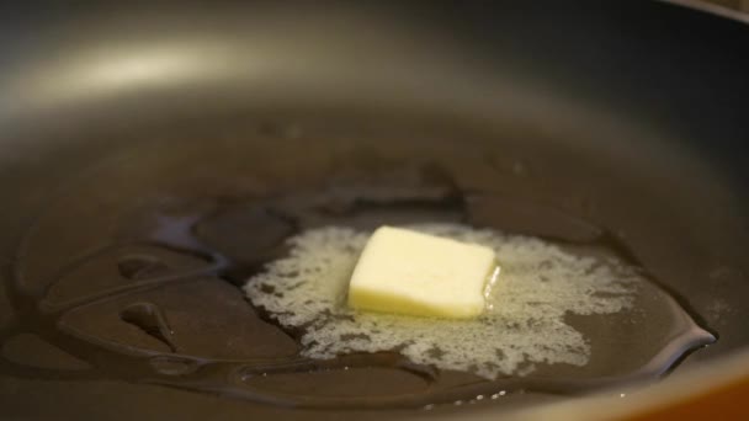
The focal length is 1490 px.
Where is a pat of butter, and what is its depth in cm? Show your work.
Position in the image: (421, 275)
Opposite edges: (354, 272), (494, 277)
Span in pixels = sqrt((494 - 354)^2 + (277 - 272)^2) = 140 px
Actual span ≈ 3.3 cm
Depth = focal length * actual span / span in pixels = 1490 * 3.3 / 140 = 35.1 cm
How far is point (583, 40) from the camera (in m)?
0.440
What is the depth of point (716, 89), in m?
0.411
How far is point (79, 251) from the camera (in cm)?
37.0
